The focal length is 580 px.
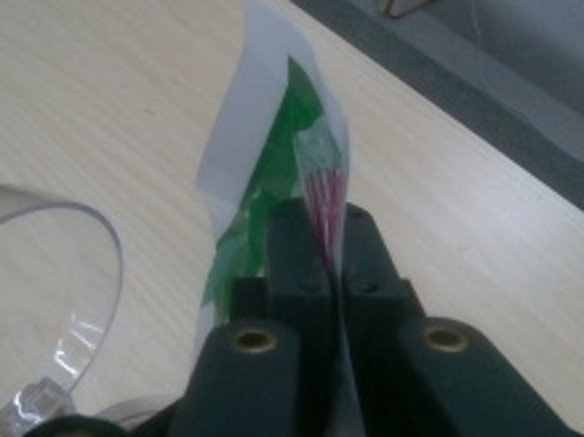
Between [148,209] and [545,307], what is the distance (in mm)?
262

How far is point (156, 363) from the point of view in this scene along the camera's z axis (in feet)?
0.975

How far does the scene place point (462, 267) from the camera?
38.8cm

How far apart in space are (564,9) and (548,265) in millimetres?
2016

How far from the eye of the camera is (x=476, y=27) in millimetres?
1866

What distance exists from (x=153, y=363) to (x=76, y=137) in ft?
0.547

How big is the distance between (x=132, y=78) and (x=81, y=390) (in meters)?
0.236

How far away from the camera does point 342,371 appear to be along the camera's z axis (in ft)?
0.263

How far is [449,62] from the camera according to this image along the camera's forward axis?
1712 mm

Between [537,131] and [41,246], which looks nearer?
[41,246]

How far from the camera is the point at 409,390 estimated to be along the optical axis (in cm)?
6.6

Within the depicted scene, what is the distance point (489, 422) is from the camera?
5.8 centimetres

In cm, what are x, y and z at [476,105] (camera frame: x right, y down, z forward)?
(50.1, -31.2, 161.5)

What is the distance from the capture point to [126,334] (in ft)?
0.994

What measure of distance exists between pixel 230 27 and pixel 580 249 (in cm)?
32.3

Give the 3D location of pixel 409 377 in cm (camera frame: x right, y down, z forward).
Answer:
(1.3, 1.8, 6.7)

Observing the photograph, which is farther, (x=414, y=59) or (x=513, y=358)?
(x=414, y=59)

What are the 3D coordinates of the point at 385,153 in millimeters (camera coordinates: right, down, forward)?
(69, -49, 438)

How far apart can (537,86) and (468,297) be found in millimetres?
1563

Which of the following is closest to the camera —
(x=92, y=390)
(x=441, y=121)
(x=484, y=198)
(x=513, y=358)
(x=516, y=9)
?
(x=92, y=390)

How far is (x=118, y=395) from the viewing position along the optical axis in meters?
0.283

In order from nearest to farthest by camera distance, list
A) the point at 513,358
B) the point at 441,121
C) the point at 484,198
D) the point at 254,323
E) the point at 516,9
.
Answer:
the point at 254,323, the point at 513,358, the point at 484,198, the point at 441,121, the point at 516,9

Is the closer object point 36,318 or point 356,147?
point 36,318
